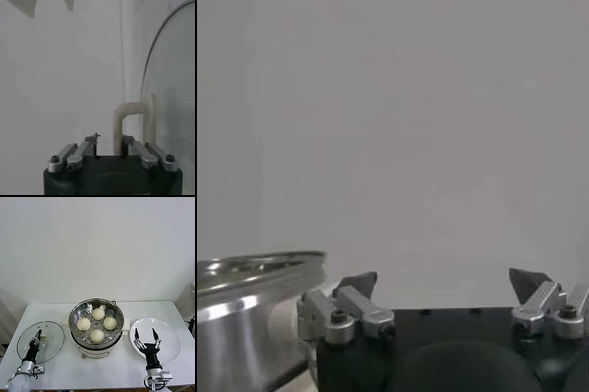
Query: Looking at this photo, what's the depth of pixel (472,285)?
Result: 0.588 m.
Query: Pixel (200,341) vs pixel (340,338): how much deeper into the scene is the first?
Result: 0.064 m.
Query: How far is it from pixel (243,331) over to pixel (200,341)?
Result: 0.023 m.
Query: Depth reading at pixel (469,227)?
Result: 0.591 m.
